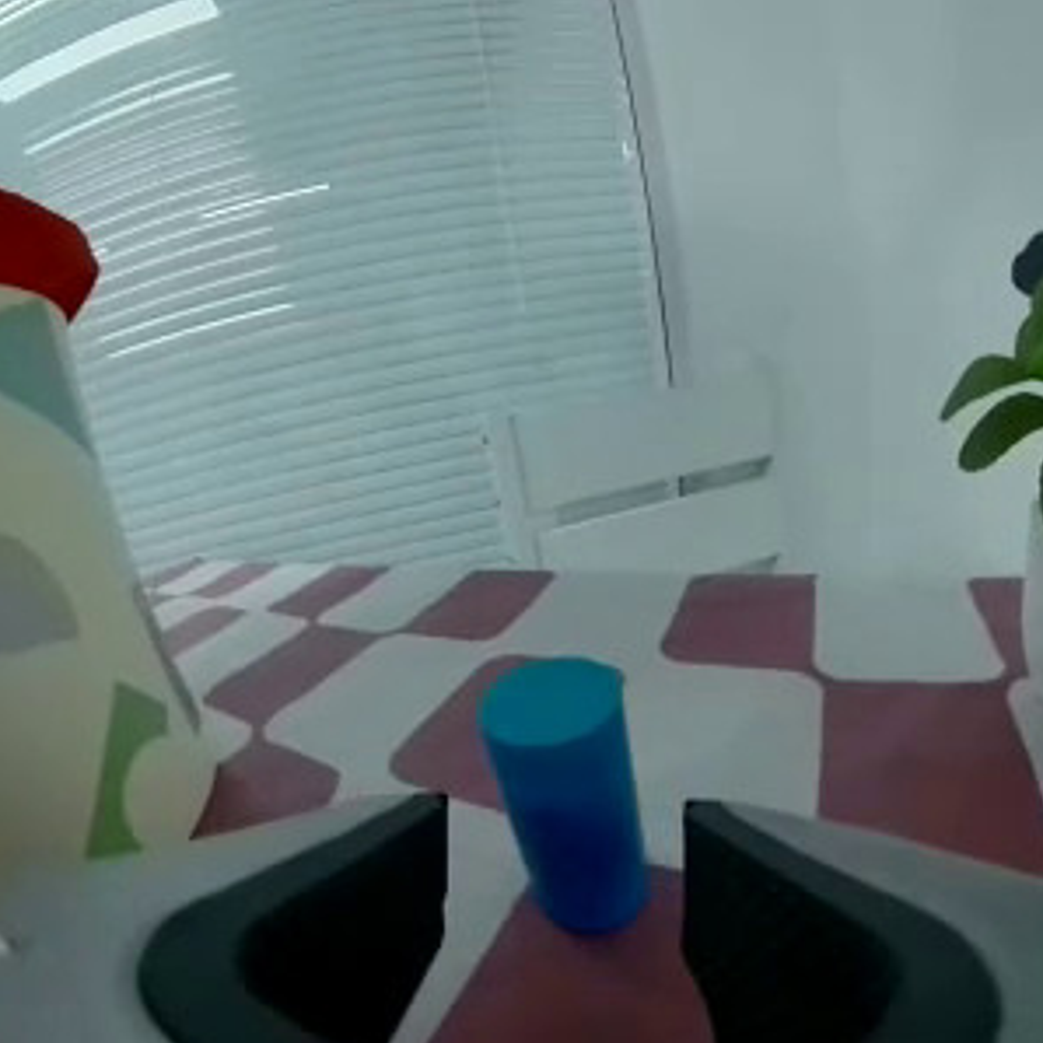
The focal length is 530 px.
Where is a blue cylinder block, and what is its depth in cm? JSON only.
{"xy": [568, 792], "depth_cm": 9.2}
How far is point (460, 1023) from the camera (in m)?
0.086
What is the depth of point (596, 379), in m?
0.598
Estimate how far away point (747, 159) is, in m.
0.520
